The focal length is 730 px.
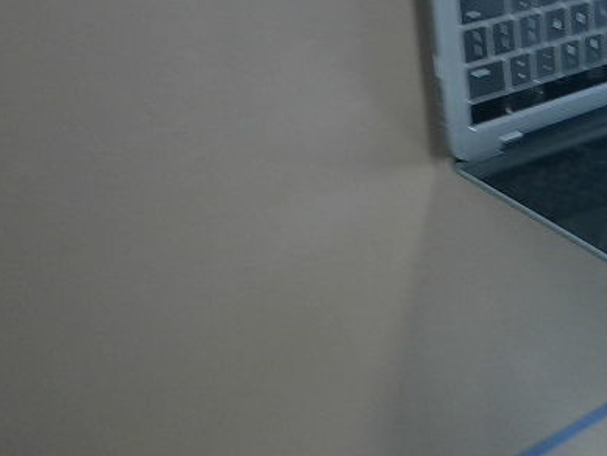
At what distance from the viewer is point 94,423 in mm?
292

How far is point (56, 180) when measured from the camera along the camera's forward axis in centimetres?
26.6

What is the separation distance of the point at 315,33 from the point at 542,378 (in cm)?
24.9

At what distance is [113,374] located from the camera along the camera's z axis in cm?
29.2

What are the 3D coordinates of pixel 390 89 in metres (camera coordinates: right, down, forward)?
(0.040, -0.064, 0.332)

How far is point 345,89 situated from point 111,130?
10.4 cm

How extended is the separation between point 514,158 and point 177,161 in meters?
0.17

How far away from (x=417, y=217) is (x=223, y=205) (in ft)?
0.34

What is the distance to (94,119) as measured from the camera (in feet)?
0.88

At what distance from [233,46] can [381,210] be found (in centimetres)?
10.6

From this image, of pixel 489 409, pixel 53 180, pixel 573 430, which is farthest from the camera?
pixel 573 430

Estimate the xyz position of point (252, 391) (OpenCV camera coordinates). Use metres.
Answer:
(-0.022, 0.071, 0.325)

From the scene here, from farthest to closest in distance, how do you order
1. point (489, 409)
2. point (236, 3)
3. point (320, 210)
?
point (489, 409), point (320, 210), point (236, 3)

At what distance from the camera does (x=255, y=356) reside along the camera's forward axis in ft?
1.06

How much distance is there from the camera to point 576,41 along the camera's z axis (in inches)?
14.78

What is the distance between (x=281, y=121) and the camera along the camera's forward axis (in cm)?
30.7

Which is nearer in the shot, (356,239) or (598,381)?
(356,239)

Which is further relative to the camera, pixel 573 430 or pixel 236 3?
pixel 573 430

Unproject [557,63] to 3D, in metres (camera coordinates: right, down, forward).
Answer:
(0.134, -0.087, 0.372)

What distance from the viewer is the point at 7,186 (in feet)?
0.84

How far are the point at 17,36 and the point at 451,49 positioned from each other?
7.42 inches

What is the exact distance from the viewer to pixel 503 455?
16.54 inches

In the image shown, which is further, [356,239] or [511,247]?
[511,247]
